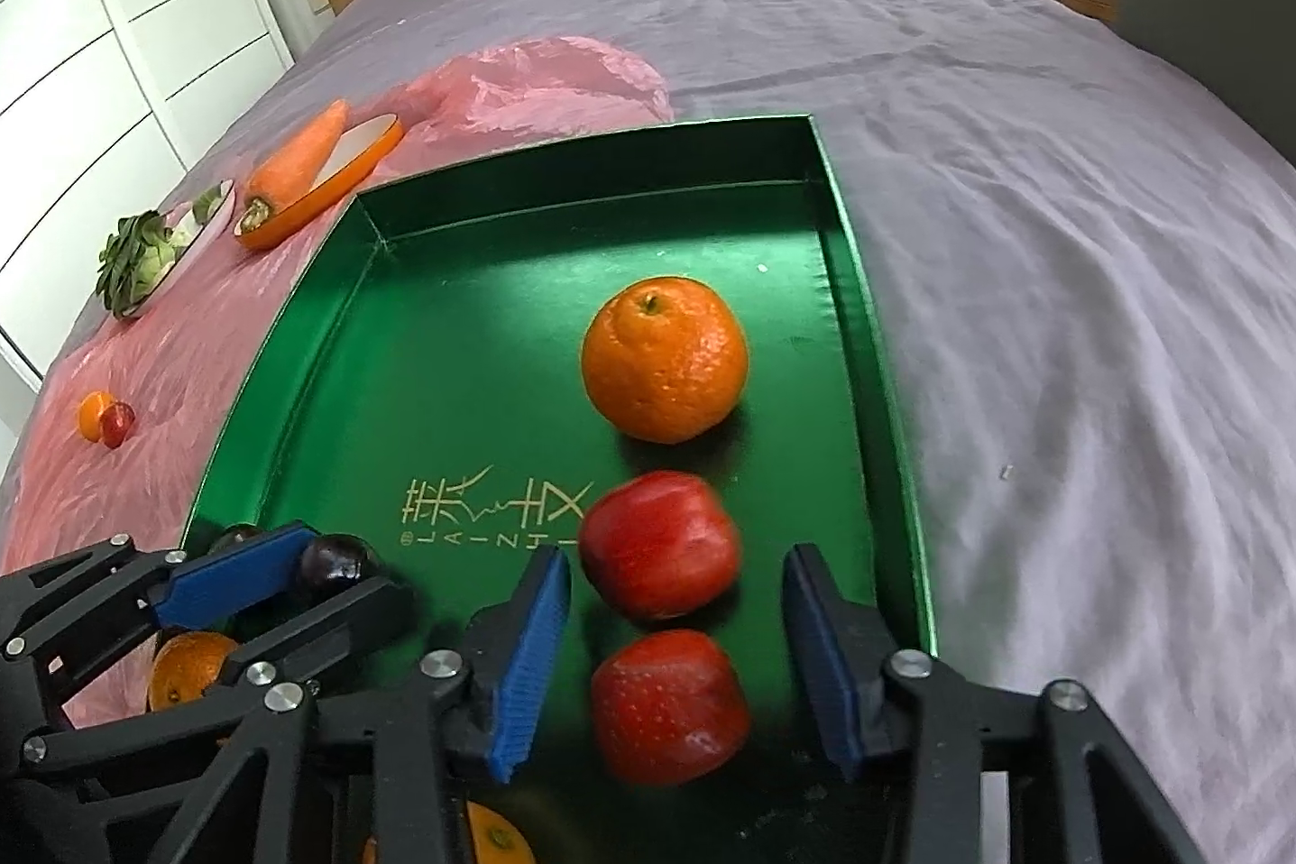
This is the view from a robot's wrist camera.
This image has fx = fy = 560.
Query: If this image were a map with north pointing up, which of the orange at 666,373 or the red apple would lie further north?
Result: the orange
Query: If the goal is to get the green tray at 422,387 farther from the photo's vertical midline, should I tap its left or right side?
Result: right
